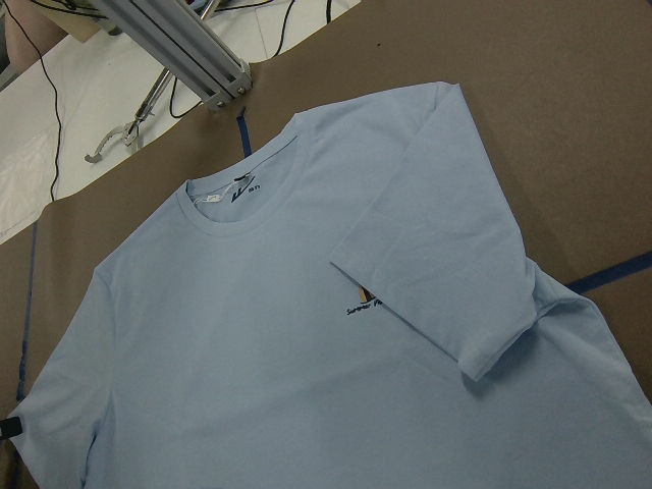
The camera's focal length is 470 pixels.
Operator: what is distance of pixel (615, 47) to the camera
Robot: 0.383 m from the camera.
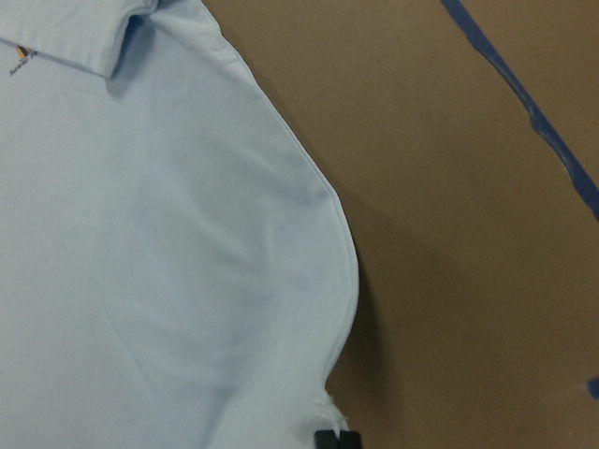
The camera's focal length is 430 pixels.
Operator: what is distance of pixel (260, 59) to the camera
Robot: 0.325 m from the camera.
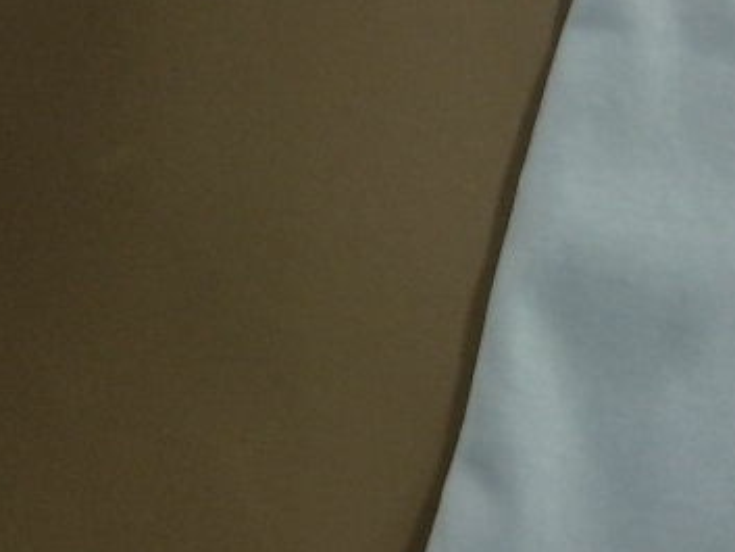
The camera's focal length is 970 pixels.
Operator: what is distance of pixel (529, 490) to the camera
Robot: 0.160 m from the camera.
